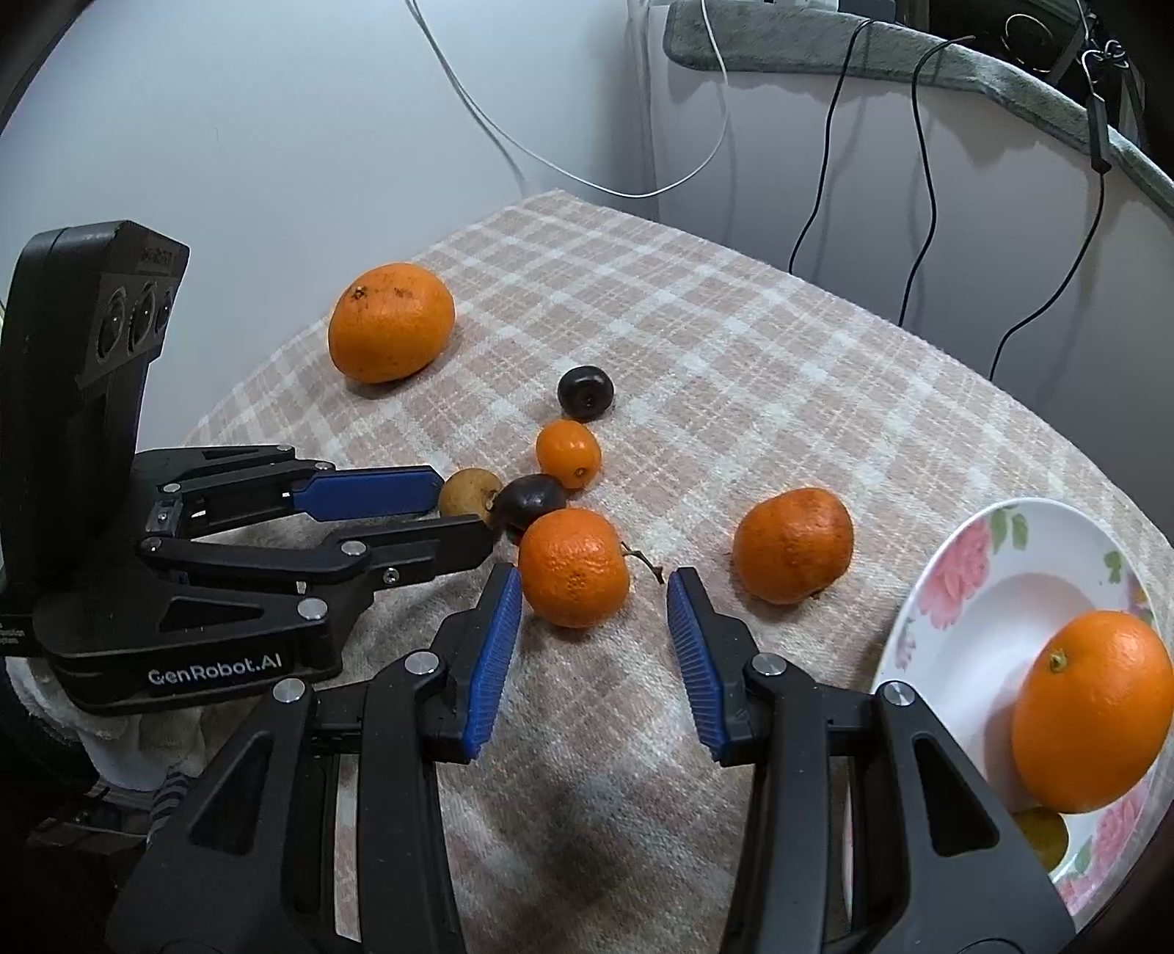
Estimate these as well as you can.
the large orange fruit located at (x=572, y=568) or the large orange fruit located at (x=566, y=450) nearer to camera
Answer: large orange fruit located at (x=572, y=568)
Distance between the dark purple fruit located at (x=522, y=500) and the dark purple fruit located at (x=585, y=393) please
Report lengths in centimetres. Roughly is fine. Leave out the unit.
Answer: 6
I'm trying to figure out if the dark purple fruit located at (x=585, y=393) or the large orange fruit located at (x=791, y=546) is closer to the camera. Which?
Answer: large orange fruit
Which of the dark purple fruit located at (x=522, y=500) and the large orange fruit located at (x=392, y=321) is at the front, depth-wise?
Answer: dark purple fruit
